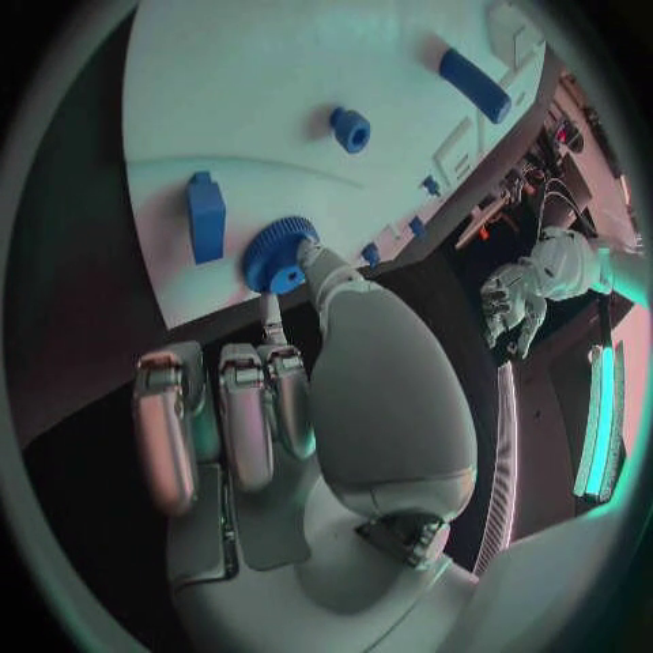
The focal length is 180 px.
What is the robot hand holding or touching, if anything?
It is gripping a blue gear between its thumb and a finger.
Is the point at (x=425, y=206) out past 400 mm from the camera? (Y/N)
N.
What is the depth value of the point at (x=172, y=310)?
Approximately 105 mm.
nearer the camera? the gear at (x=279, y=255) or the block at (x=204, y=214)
The block.
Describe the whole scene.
A robot hand with grey and metallic fingers reaches toward a pale surface with several blue parts on it, and its thumb and a finger are on a round, toothed blue part. A second robot hand is visible on the right. The background is dark, with some cluttered items and a bright strip at the right.
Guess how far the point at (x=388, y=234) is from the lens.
Approximately 237 mm.
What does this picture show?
A wrist camera view of a robot hand handling a blue gear at the edge of a pale surface with other blue parts, with another robot hand off to the right.
